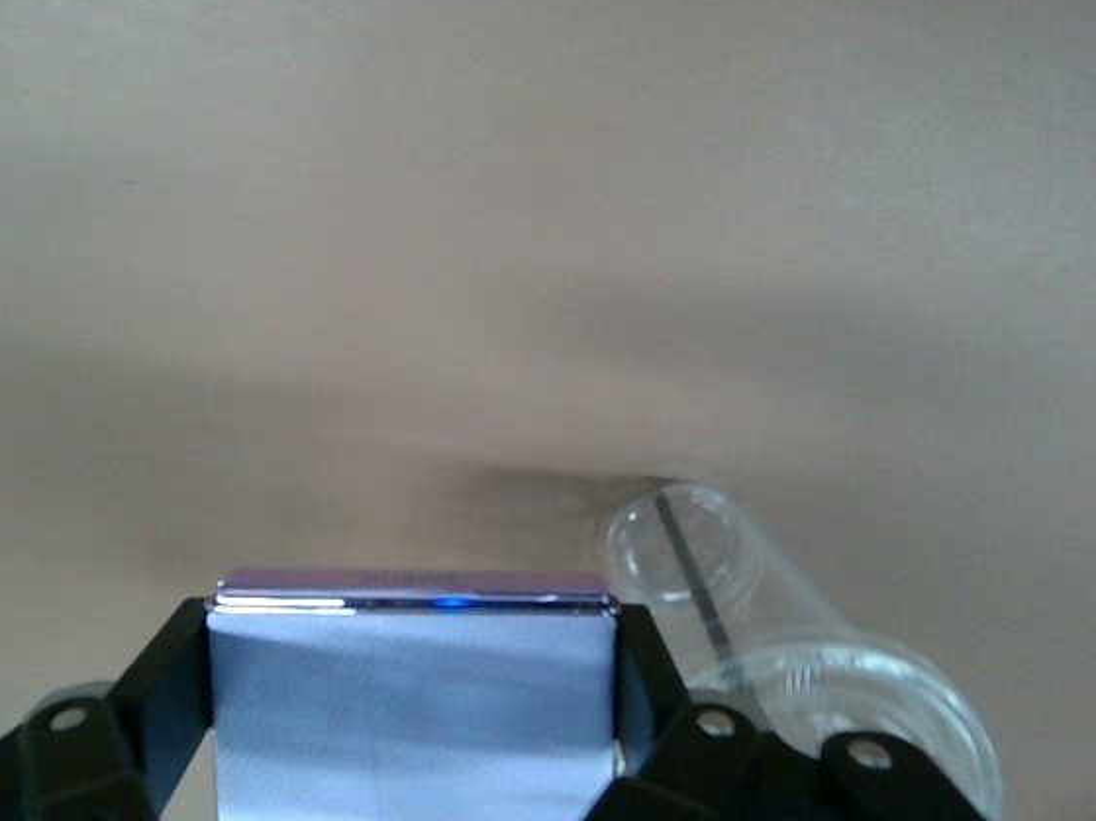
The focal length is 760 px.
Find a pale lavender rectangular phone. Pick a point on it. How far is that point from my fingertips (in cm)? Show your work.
Where the fingertips would meet: at (423, 629), depth ≈ 16.4 cm
Pale lavender rectangular phone: at (383, 694), depth ≈ 13.6 cm
Forward = object depth - fingertip depth = 13.6 - 16.4 = -2.8 cm
Right of the fingertips ≈ -0.5 cm
Down from the fingertips ≈ 0.2 cm
Total distance = √(forward² + right² + down²) = √((-2.8)² + (-0.5)² + 0.2²) = 2.9 cm
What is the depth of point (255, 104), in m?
0.286
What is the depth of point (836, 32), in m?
0.278
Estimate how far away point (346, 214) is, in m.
0.295
